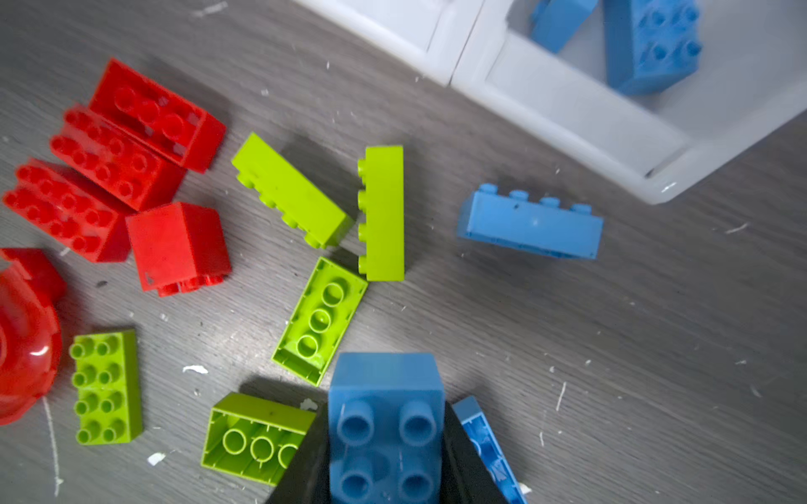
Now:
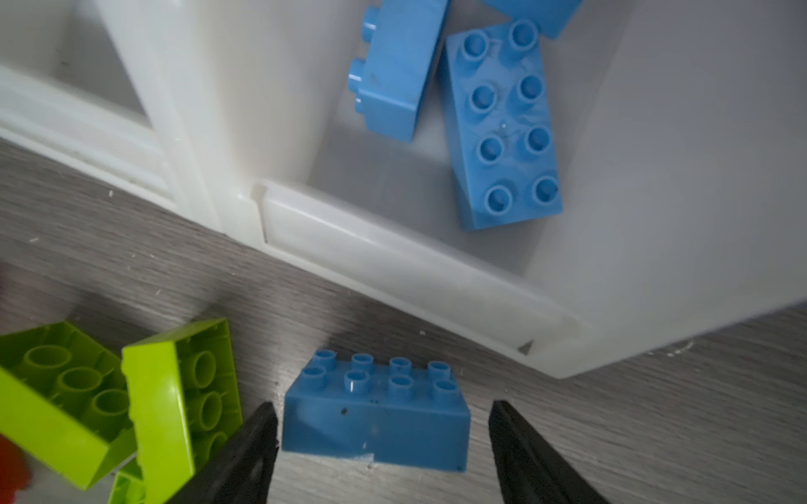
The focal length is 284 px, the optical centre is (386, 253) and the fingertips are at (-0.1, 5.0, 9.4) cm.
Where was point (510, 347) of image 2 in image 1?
[637, 174]
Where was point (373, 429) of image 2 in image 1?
[535, 221]
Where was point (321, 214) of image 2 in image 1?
[539, 56]
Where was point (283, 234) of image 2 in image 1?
[499, 76]
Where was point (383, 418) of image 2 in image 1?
[543, 214]
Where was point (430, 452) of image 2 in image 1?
[573, 241]
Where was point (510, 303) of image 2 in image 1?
[652, 128]
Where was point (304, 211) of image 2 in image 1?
[529, 53]
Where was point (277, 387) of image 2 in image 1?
[432, 221]
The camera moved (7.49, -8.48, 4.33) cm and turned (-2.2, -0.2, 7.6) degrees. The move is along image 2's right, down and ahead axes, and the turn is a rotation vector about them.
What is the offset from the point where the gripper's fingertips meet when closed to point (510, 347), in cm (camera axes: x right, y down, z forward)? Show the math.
Same point in image 1: (637, 174)
Lens distortion: small
Corrected for the turn = (637, 174) rotated by (2.2, 0.2, -7.6) degrees = (629, 129)
Disparity in y = 129 - 347 = -218 px
Pixels from centre = 129 - 253 = -124 px
Depth = (focal length · move down - pixels from centre · move ahead) / disparity = (284 · (-8.48) - (-124) · 4.33) / (-218) = (-2408.32 - (-536.92)) / (-218) = -1871.4 / (-218) = 8.6 cm
Right of the camera ≈ 3.8 cm
Down from the camera ≈ 2.7 cm
From the fingertips = (right, down, depth) - fingertips = (3.8, 2.7, 8.6) - (-0.1, 5.0, 9.4) = (3.9, -2.3, -0.8) cm
Would the fingertips close on that exact spot? no
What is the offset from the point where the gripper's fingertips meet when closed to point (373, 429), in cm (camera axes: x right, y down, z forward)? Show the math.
Same point in image 1: (535, 221)
Lens distortion: small
Corrected for the turn = (535, 221) rotated by (2.2, 0.2, -7.6) degrees = (531, 190)
Disparity in y = 190 - 429 = -239 px
Pixels from centre = 190 - 253 = -63 px
Depth = (focal length · move down - pixels from centre · move ahead) / disparity = (284 · (-8.48) - (-63) · 4.33) / (-239) = (-2408.32 - (-272.79)) / (-239) = -2135.53 / (-239) = 8.9 cm
Right of the camera ≈ -0.4 cm
Down from the camera ≈ 5.2 cm
From the fingertips = (right, down, depth) - fingertips = (-0.4, 5.2, 8.9) - (-0.1, 5.0, 9.4) = (-0.3, 0.2, -0.5) cm
Would the fingertips close on that exact spot? yes
